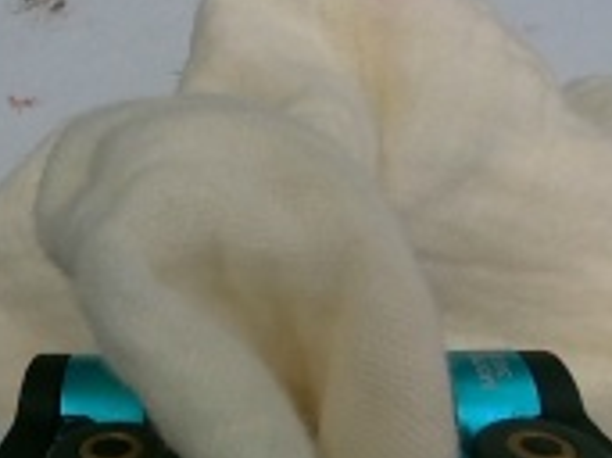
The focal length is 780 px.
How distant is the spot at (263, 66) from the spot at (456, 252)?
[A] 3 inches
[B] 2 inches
B
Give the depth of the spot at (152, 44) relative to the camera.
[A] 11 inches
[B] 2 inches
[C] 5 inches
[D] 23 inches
A
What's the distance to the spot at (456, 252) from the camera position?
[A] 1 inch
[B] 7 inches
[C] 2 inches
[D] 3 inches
B
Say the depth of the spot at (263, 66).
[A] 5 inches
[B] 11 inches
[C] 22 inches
A
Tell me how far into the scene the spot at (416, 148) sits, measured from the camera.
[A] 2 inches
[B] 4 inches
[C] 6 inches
C
